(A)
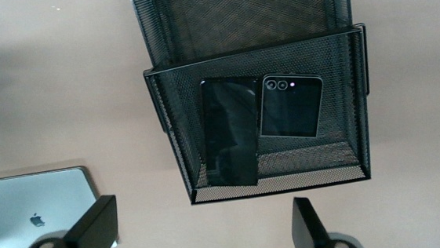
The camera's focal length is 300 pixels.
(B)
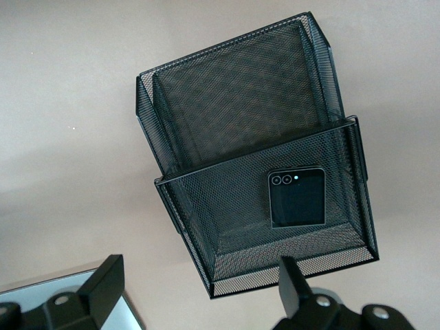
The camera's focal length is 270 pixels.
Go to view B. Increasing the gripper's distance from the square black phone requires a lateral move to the left.
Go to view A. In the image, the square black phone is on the right.
